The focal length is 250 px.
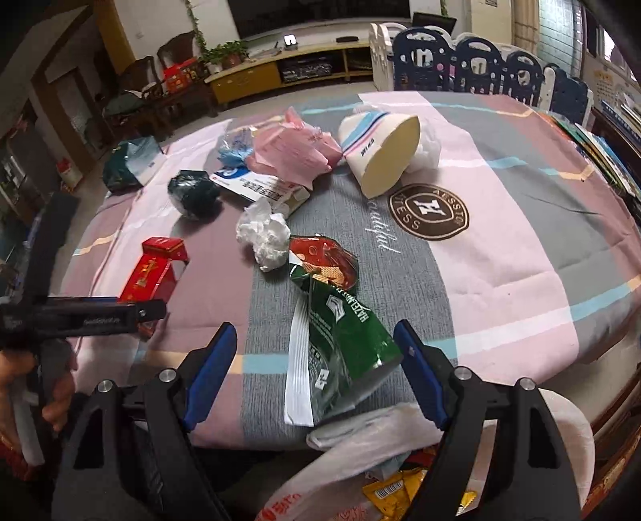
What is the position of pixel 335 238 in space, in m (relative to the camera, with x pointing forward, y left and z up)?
(0.218, -0.016, 0.019)

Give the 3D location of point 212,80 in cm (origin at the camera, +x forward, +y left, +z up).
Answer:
(161.6, 93.2, 159.8)

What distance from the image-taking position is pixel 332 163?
0.257 metres

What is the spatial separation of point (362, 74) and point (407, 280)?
89.75 inches

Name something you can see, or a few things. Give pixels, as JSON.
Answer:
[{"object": "green wrapper", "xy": [341, 333]}]

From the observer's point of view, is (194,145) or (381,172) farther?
(194,145)

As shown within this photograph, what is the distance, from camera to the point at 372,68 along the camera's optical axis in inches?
60.34

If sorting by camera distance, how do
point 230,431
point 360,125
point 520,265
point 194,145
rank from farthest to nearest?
1. point 194,145
2. point 360,125
3. point 520,265
4. point 230,431

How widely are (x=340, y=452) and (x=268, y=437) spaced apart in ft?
0.178

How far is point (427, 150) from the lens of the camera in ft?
0.689

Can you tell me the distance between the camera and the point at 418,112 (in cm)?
34.1

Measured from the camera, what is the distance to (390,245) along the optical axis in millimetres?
203

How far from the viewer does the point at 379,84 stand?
1.474 metres

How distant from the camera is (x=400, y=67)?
1009 mm

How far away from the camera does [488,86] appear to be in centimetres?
95.6

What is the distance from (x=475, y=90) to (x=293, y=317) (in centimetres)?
169.0

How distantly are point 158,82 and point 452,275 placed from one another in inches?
117.59

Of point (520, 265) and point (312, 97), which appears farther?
point (312, 97)
